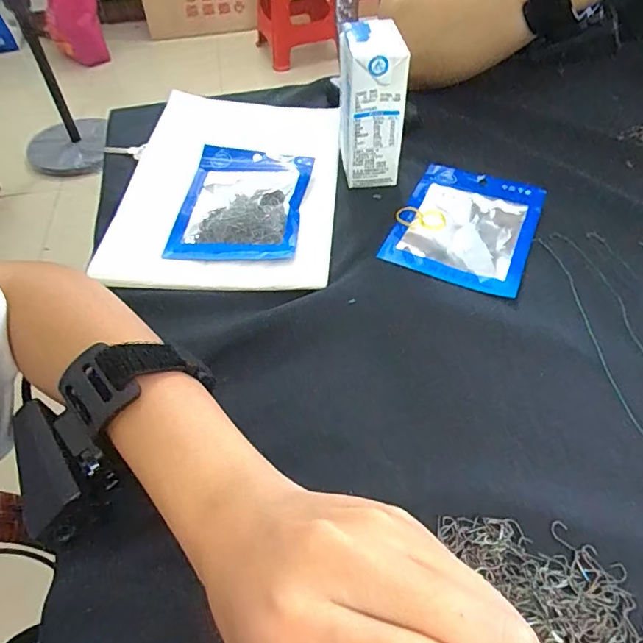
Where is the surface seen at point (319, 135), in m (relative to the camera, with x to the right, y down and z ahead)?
(-0.002, -0.207, 0.543)

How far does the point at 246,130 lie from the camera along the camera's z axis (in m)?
0.53

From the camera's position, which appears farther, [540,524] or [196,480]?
[540,524]

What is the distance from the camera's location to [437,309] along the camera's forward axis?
32.1cm

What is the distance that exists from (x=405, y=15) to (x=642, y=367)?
1.193ft

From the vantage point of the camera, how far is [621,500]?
239mm

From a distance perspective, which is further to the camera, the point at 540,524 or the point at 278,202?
the point at 278,202

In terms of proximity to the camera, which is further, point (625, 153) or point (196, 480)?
point (625, 153)

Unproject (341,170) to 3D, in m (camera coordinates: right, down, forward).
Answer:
(0.017, -0.129, 0.419)

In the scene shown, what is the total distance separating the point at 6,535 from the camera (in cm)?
39.6

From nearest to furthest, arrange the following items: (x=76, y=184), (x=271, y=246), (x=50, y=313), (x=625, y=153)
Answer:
(x=50, y=313) → (x=271, y=246) → (x=625, y=153) → (x=76, y=184)

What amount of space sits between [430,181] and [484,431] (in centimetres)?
23.0

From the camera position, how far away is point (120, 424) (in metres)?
0.21

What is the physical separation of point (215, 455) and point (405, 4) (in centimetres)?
44.1

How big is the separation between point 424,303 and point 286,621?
0.24 metres

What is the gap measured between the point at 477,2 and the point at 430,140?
0.12m

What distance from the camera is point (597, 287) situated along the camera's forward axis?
33.2 centimetres

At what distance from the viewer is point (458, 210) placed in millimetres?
389

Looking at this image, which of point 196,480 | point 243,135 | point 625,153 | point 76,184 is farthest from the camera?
point 76,184

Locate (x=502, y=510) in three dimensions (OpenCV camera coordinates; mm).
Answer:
(89, 93, 240)

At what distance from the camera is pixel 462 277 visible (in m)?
0.34

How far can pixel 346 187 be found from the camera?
1.377 ft

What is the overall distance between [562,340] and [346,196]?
20.7cm
